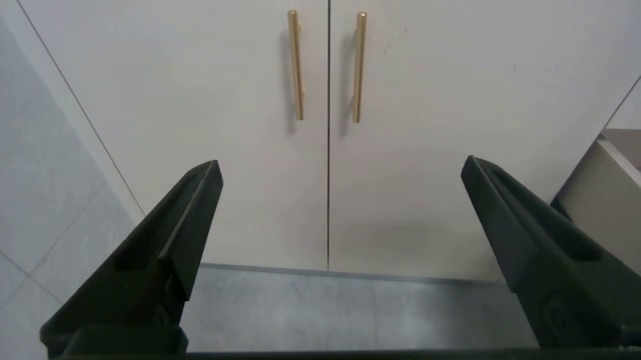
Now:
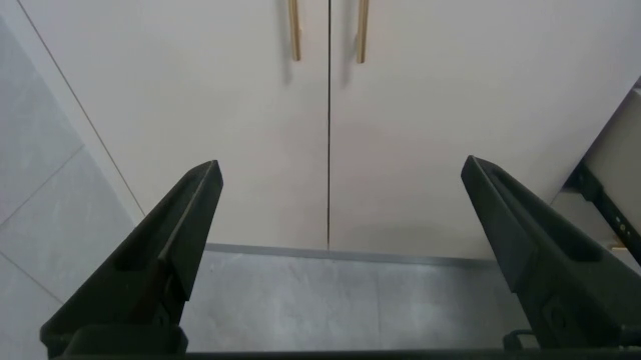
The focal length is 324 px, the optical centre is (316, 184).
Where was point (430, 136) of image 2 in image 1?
[420, 177]
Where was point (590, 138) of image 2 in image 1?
[565, 180]
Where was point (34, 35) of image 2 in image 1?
[67, 91]
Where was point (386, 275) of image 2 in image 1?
[382, 292]
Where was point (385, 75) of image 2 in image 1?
[379, 127]
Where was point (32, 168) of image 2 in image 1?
[63, 206]
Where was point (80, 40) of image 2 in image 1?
[108, 95]
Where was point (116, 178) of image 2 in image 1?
[134, 207]
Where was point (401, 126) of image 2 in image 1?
[394, 168]
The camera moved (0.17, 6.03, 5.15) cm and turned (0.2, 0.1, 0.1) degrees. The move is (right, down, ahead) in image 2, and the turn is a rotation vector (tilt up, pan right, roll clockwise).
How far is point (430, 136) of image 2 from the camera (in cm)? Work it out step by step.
Same point in image 1: (420, 177)
Lens distortion: small
With the camera's turn undone = (420, 177) rotated by (-0.2, -0.1, -0.1) degrees = (419, 178)
Parallax in y = 178 - 136 = 42 px
Pixels from centre = 178 - 184 = -6 px
Depth = (focal length * move down - pixels from centre * move ahead) / parallax = (324 * 6.03 - (-6) * 5.15) / 42 = (1953.72 - (-30.9)) / 42 = 1984.62 / 42 = 47.3 cm
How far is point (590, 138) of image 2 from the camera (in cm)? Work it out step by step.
Same point in image 1: (565, 180)
Lens distortion: too large to triangulate
Estimated depth ≈ 45.3 cm
